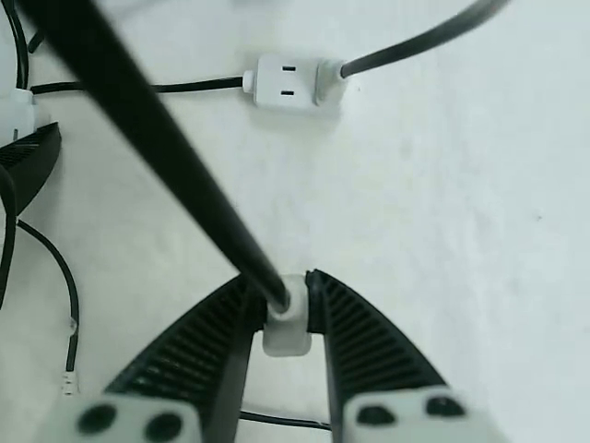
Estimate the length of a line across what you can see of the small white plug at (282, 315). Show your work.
Actual span ≈ 1.2 cm
Endpoints: (266, 315), (308, 315)
Span in the image = 308 - 266 = 42 px
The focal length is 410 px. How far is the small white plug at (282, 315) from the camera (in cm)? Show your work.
Depth = focal length × actual span / span in the image = 410 × 1.2 / 42 = 11.7 cm
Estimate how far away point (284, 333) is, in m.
0.12
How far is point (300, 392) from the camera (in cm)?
26.7
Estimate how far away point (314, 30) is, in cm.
22.5
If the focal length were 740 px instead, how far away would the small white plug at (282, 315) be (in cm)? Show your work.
Depth = focal length × actual span / span in the image = 740 × 1.2 / 42 = 21.1 cm
